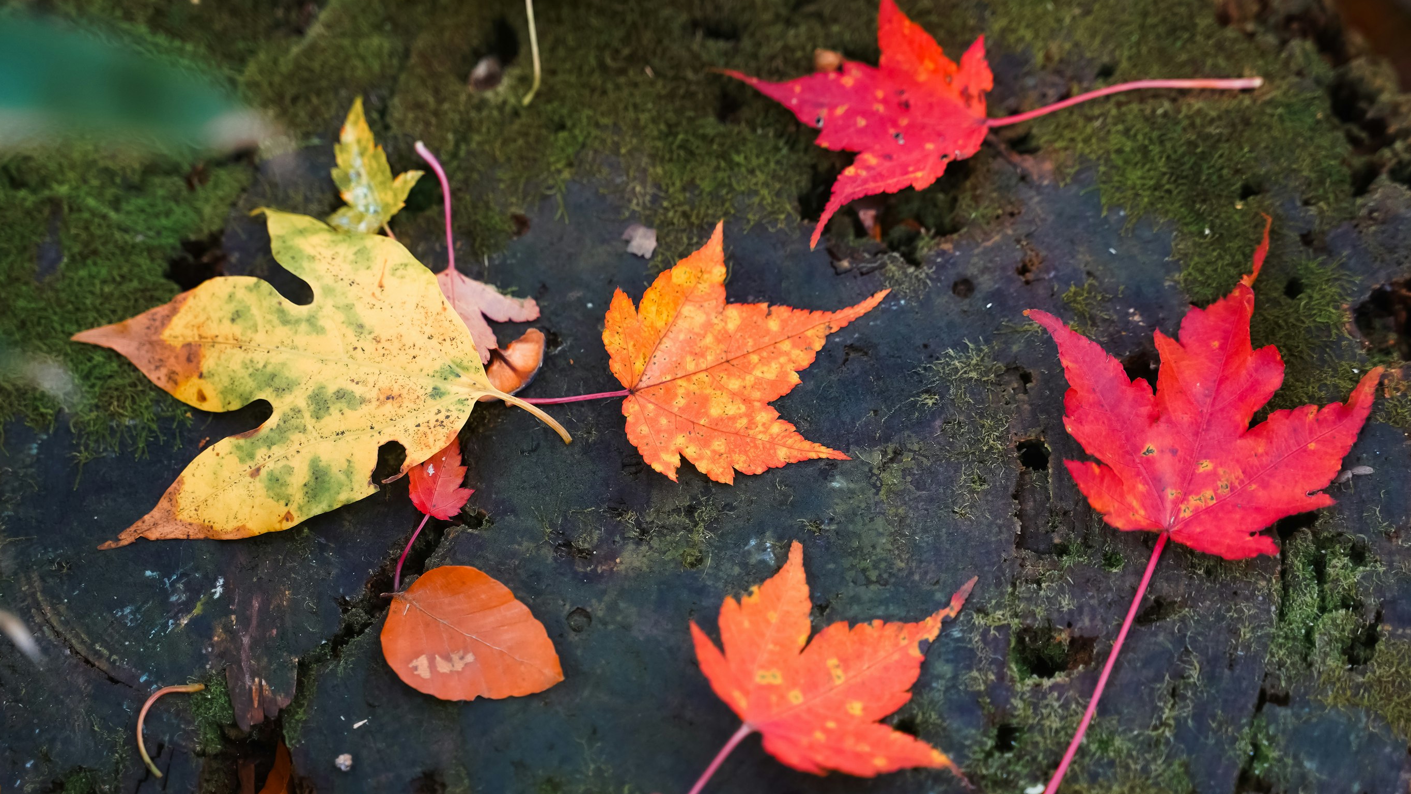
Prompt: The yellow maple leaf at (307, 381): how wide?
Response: It's about 0.055 metres across.

